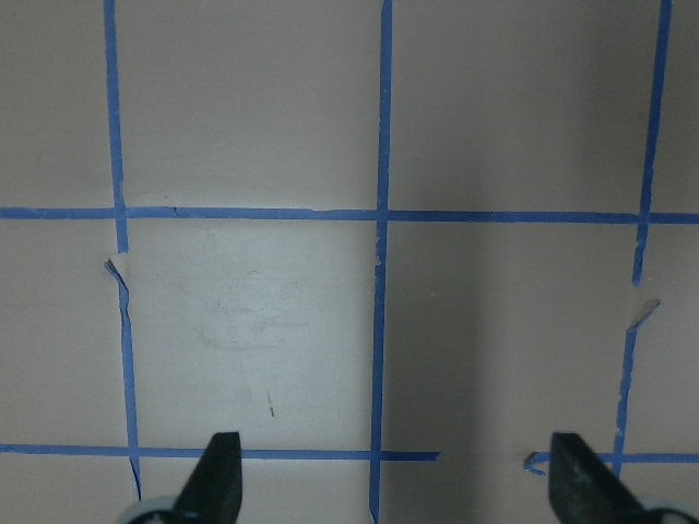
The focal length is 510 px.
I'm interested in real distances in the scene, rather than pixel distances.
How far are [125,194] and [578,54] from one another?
425 mm

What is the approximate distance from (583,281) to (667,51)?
214mm

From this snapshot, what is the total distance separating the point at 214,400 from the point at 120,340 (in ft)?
0.351

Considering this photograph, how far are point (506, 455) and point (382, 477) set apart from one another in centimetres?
12.5

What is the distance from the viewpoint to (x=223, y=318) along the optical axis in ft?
1.589

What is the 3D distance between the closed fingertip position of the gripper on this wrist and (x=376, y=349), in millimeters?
330

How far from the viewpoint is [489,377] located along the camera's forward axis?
493 millimetres

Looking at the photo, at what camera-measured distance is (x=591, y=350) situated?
0.488 meters

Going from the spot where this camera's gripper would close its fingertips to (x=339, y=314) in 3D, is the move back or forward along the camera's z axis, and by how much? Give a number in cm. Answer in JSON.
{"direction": "forward", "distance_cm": 32.3}

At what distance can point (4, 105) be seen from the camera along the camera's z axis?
0.453 metres

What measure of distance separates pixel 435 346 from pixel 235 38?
1.097 feet

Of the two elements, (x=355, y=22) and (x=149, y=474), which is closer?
(x=355, y=22)

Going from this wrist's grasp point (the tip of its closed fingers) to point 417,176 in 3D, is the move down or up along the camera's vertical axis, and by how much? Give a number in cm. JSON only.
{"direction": "up", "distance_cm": 13.7}

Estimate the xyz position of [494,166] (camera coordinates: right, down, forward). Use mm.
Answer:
(129, -89, 460)

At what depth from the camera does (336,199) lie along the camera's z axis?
465 mm

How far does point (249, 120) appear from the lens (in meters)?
0.454

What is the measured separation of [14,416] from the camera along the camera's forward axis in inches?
19.71

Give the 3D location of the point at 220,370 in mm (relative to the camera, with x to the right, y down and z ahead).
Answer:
(-129, 104, 493)

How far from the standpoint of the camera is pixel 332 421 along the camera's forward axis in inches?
19.72

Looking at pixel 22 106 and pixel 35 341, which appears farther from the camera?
pixel 35 341

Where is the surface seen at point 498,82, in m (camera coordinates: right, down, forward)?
(0.129, -0.161, 0.448)

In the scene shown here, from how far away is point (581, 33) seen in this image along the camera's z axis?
0.441 m

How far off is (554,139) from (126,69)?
387 millimetres

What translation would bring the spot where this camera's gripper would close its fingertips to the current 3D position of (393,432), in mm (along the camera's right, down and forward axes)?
(28, 110, 342)

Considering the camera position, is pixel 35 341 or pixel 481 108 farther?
pixel 35 341
